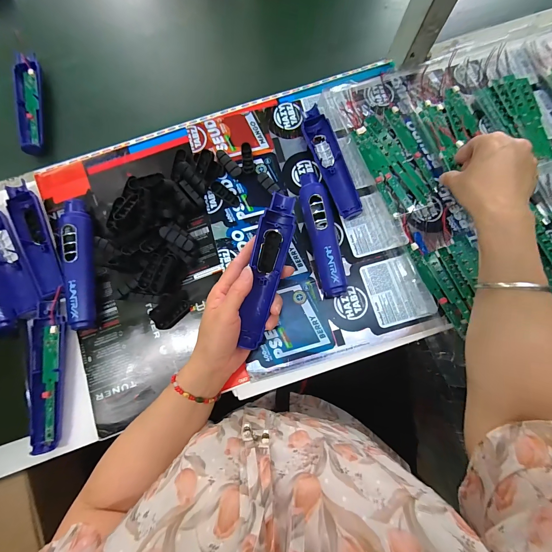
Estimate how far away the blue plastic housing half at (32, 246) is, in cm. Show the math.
Endpoints: (9, 186), (52, 296)
True span ≈ 15.9 cm
Apparent span = sqrt((52 - 9)^2 + (296 - 186)^2) = 118 px
Focal length ≈ 280 px
Distance = focal length * true span / apparent span = 280 * 15.9 / 118 = 37.7 cm
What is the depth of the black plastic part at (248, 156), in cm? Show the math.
Endpoints: (247, 142), (249, 174)
True span ≈ 4.5 cm
Apparent span = sqrt((249 - 247)^2 + (174 - 142)^2) = 32 px
Distance = focal length * true span / apparent span = 280 * 4.5 / 32 = 39.4 cm
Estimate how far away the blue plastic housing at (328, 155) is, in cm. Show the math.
Endpoints: (308, 110), (356, 216)
True span ≈ 16.3 cm
Apparent span = sqrt((356 - 308)^2 + (216 - 110)^2) = 116 px
Distance = focal length * true span / apparent span = 280 * 16.3 / 116 = 39.3 cm
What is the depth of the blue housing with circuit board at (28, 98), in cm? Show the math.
Endpoints: (26, 55), (31, 155)
True span ≈ 15.4 cm
Apparent span = sqrt((31 - 26)^2 + (155 - 55)^2) = 100 px
Distance = focal length * true span / apparent span = 280 * 15.4 / 100 = 43.1 cm
